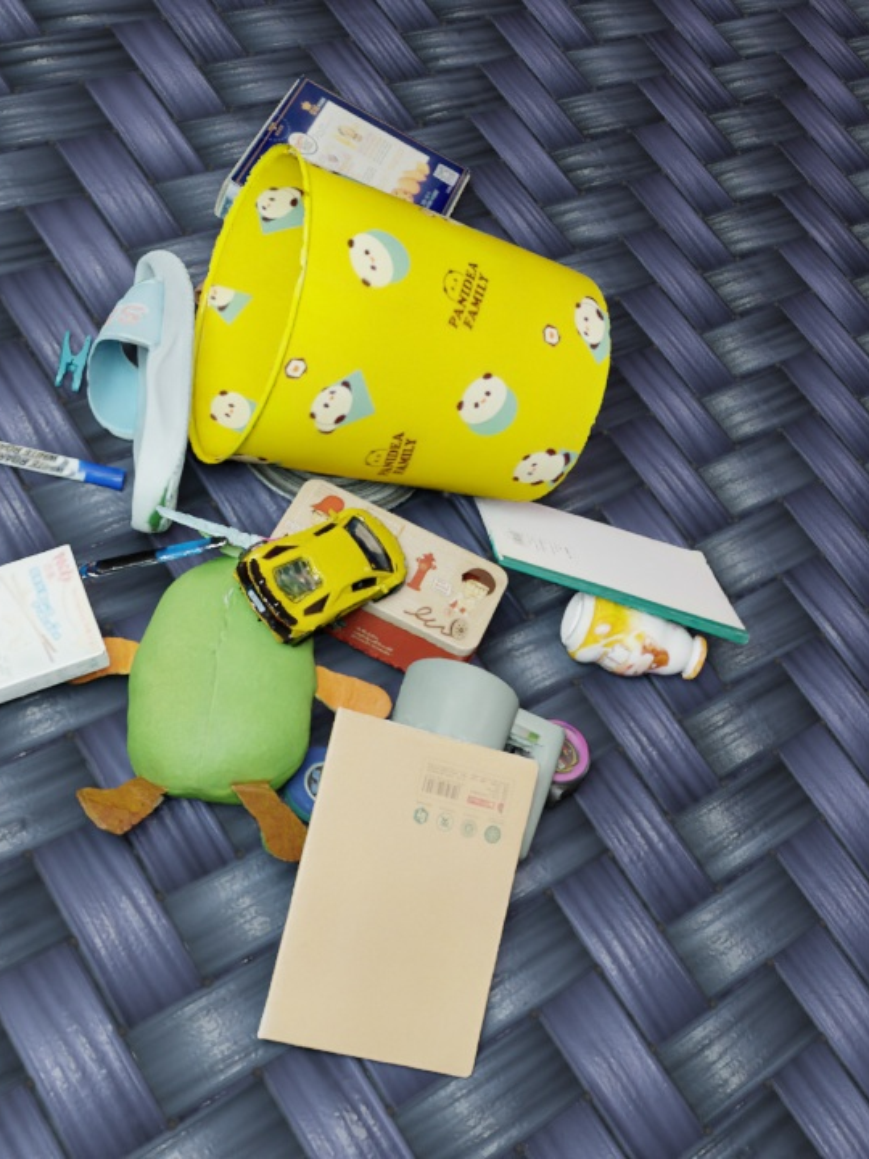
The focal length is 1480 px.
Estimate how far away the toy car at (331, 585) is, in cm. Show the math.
Edge pixels: (253, 609), (391, 533)
Physical span ≈ 10.7 cm
Span in pixels = √((391 − 253)² + (609 − 533)²) = 158 px
Distance = focal length × physical span ÷ span in pixels = 1480 × 10.7 ÷ 158 = 100.2 cm
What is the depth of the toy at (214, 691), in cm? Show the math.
Edge pixels: (291, 535), (291, 862)
Physical span ≈ 21.8 cm
Span in pixels = 862 − 535 = 327 px
Distance = focal length × physical span ÷ span in pixels = 1480 × 21.8 ÷ 327 = 98.7 cm
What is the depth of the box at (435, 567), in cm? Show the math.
Edge pixels: (274, 527), (485, 633)
Physical span ≈ 17.5 cm
Span in pixels = √((485 − 274)² + (633 − 527)²) = 236 px
Distance = focal length × physical span ÷ span in pixels = 1480 × 17.5 ÷ 236 = 109.7 cm
